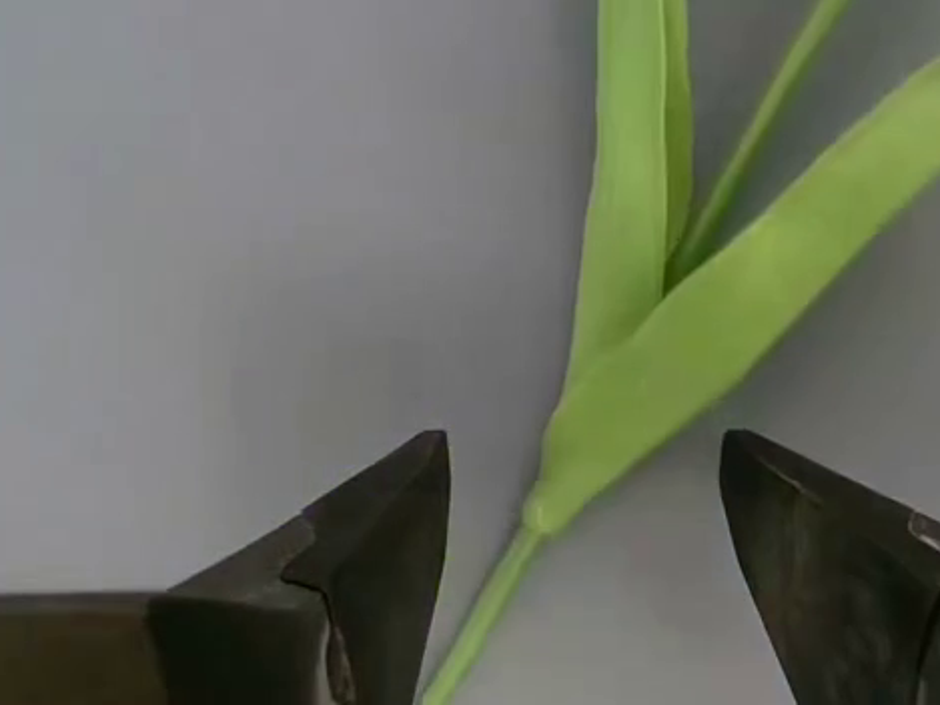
> How far off are the gripper fingertips from the thin green stem at (708, 231) (inches)? Round it.
2 inches
